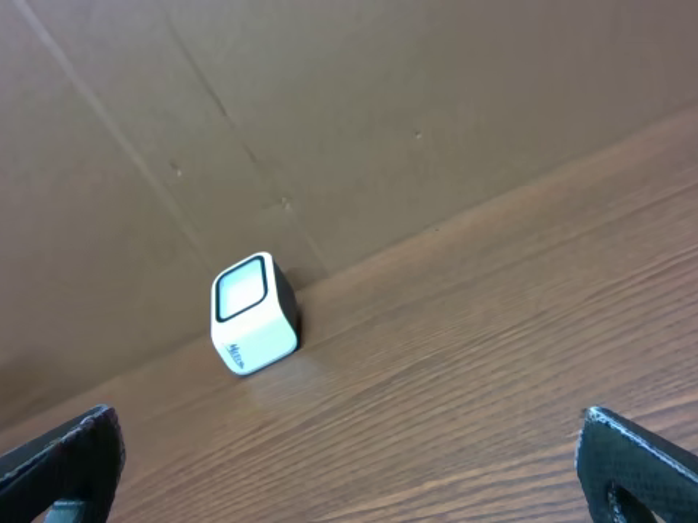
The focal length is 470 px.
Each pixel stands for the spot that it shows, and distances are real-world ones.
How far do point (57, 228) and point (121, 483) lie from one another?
1.226ft

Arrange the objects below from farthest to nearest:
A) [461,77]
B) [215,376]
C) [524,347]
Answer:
1. [215,376]
2. [461,77]
3. [524,347]

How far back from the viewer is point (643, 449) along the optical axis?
7.5 cm

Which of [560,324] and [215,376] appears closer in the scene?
[560,324]

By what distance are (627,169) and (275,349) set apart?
0.424m

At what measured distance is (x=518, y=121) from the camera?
0.557 meters

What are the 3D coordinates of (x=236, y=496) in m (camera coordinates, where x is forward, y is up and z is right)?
(0.387, -0.193, -0.093)

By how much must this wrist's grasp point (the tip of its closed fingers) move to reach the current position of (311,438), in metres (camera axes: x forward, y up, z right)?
(0.304, -0.115, -0.031)

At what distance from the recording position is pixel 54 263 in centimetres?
69.4

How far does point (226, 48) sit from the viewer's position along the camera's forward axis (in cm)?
54.9

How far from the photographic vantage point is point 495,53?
528 millimetres

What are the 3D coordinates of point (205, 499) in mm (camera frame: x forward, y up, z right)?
(403, -204, -123)

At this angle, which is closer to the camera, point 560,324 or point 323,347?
point 560,324

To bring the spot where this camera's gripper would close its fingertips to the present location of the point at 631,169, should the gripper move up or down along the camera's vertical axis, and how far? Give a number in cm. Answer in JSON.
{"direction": "up", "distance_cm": 13.1}

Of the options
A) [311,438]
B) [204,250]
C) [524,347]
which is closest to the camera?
[524,347]

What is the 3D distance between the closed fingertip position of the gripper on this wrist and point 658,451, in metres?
0.054

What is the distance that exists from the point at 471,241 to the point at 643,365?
262 mm

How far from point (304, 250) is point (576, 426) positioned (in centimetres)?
43.5

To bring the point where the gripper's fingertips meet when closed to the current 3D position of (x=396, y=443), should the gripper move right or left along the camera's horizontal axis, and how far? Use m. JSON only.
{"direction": "right", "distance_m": 0.035}

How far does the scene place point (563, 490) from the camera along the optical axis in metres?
0.256

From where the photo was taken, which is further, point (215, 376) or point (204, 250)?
point (204, 250)

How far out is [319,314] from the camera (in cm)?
58.3

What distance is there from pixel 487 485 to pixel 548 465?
1.48 inches

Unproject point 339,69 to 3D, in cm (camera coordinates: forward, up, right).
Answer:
(54.9, 22.5, -1.1)

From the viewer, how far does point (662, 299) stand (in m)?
0.329

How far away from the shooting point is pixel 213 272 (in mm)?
680

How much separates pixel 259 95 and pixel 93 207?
0.287 metres
